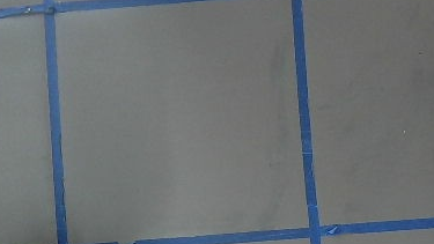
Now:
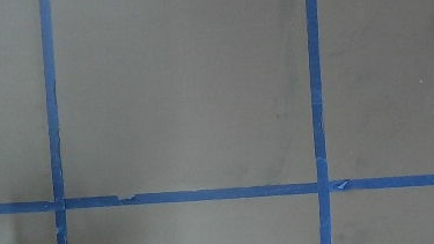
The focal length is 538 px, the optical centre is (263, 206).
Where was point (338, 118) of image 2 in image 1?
[328, 167]
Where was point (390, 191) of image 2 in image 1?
[379, 235]
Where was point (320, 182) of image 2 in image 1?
[311, 227]
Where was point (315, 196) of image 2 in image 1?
[307, 240]
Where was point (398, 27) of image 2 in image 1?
[382, 82]
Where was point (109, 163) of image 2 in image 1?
[110, 211]
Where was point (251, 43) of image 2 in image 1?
[245, 98]
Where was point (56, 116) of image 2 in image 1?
[60, 167]
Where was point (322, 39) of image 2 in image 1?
[311, 94]
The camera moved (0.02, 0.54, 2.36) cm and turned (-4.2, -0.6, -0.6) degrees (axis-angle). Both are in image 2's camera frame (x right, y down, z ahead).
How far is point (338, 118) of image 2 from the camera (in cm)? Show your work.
Match in image 1: (328, 167)
Lens distortion: small
Corrected for the turn = (328, 167) rotated by (4.2, 0.6, 0.6) degrees = (335, 128)
Disparity in y = 128 - 118 = 10 px
Pixels from centre = 128 - 206 = -78 px
Depth = (focal length · move down - pixels from centre · move ahead) / disparity = (538 · 0.54 - (-78) · 2.36) / 10 = (290.52 - (-184.08)) / 10 = 474.6 / 10 = 47.5 cm
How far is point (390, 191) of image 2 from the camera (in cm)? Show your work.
Match in image 1: (379, 235)
Lens distortion: small
Corrected for the turn = (379, 235) rotated by (4.2, 0.6, 0.6) degrees = (385, 197)
Disparity in y = 197 - 191 = 6 px, too small to triangulate
Depth by eye ≈ 48.7 cm
